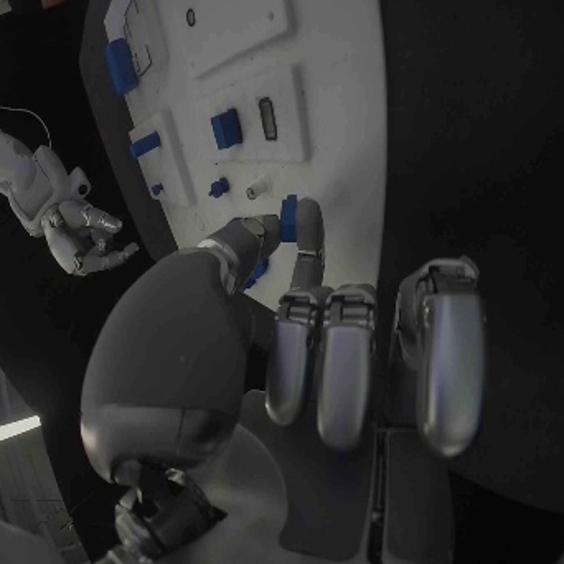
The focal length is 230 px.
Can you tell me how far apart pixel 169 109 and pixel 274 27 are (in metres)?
0.179

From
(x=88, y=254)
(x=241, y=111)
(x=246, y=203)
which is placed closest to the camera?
(x=241, y=111)

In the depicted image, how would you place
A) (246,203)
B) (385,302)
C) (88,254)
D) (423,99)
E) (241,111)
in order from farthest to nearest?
1. (88,254)
2. (246,203)
3. (385,302)
4. (241,111)
5. (423,99)

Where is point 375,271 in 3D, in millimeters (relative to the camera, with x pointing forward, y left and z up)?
(157, -68, 6)

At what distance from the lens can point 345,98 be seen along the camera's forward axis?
0.107 metres

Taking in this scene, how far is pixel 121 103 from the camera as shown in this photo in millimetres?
295

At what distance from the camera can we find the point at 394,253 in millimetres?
144

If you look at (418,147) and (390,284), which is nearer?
(418,147)

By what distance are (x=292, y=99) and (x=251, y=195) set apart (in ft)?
0.252

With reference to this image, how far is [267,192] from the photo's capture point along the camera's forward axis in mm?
188

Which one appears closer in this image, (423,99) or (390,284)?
(423,99)

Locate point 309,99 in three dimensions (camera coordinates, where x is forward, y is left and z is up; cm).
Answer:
(12.0, -1.9, 8.9)

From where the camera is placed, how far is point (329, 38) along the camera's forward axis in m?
0.092

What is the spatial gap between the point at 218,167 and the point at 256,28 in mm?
126

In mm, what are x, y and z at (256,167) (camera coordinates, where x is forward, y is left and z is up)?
(180, 21, 78)

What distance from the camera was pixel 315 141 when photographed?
13.4 centimetres

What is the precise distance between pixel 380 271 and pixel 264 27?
6.00 inches

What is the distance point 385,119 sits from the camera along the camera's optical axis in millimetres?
101

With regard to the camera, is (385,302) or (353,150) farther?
(385,302)

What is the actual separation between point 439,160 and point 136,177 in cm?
54.1

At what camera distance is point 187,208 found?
12.25 inches

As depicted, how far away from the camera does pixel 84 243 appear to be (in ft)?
0.939

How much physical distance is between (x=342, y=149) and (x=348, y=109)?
0.067 ft
